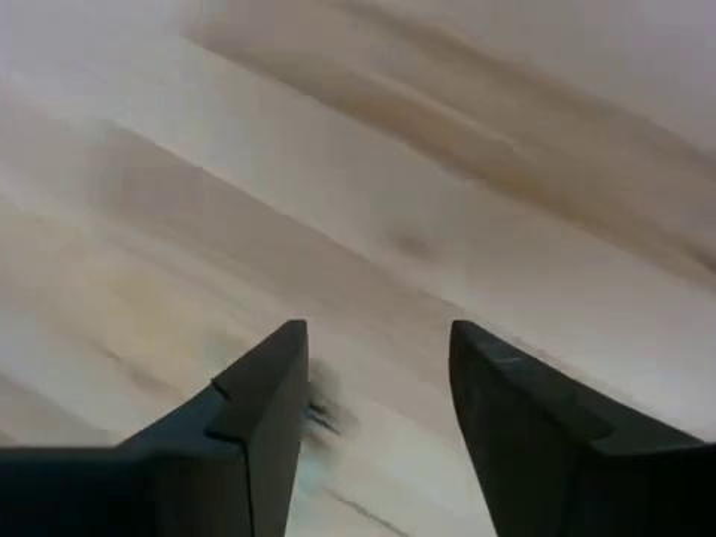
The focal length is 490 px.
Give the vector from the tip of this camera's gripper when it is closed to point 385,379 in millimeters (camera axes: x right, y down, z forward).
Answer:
(1, 15, 35)

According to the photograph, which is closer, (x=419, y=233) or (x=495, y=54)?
(x=495, y=54)

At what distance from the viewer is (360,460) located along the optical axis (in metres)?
0.163

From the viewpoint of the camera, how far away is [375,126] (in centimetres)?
11.3

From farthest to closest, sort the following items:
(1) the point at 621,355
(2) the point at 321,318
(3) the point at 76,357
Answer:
(3) the point at 76,357 > (2) the point at 321,318 > (1) the point at 621,355

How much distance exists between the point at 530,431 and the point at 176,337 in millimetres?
126

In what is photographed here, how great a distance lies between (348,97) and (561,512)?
90 millimetres

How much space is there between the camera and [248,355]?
86mm

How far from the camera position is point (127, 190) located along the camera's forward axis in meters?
0.142

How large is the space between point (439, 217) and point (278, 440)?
0.216 ft

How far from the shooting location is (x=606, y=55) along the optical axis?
3.70 inches

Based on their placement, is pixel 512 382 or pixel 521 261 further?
pixel 521 261

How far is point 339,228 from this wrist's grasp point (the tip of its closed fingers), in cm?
3.5

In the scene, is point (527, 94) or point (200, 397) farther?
point (527, 94)

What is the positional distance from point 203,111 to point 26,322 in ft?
0.411

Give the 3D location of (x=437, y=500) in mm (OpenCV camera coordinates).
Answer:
(26, 76, 161)

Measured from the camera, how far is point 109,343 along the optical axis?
0.574ft

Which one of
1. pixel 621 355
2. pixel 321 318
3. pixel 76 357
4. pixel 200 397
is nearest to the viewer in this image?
pixel 200 397

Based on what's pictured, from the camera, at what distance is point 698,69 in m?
0.091

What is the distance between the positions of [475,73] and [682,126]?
41 mm

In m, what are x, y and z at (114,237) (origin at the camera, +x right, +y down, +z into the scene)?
(-0.078, -0.010, 0.152)

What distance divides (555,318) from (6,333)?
20.4 centimetres

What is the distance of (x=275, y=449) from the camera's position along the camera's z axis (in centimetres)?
7.4

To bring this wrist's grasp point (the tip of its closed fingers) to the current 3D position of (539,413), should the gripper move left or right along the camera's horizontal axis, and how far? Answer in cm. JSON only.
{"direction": "right", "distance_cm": 1.9}

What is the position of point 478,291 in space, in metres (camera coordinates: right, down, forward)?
(0.030, 0.006, 0.124)

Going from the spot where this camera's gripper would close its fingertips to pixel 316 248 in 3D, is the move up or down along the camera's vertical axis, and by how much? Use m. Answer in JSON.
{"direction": "up", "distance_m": 0.023}

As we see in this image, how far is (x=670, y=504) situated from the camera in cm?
4.7
